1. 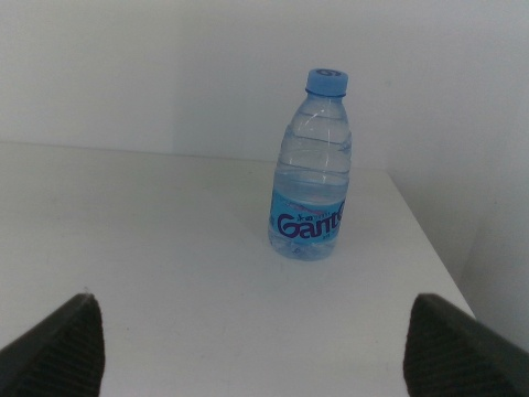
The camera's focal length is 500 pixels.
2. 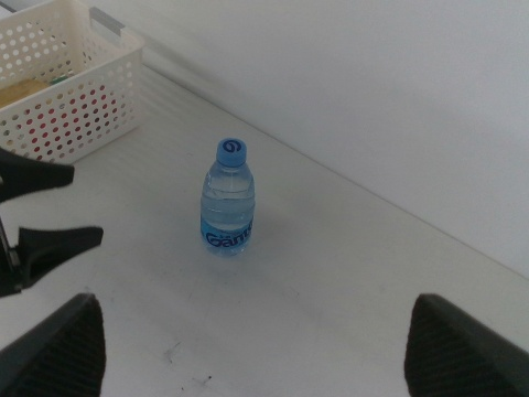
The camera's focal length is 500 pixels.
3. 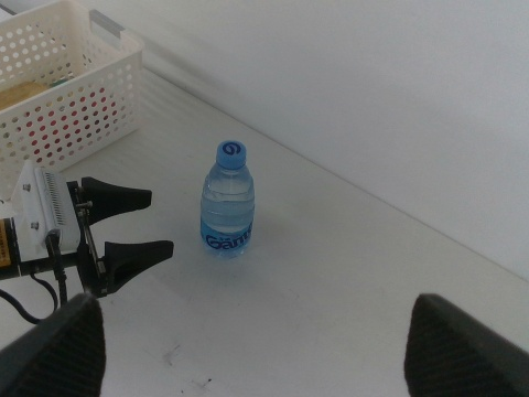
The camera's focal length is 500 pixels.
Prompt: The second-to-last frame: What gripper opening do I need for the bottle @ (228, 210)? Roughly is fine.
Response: The bottle @ (228, 210) is roughly 6 centimetres across.

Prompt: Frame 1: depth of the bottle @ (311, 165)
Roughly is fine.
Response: As far as I can tell, the bottle @ (311, 165) is 41 centimetres from the camera.

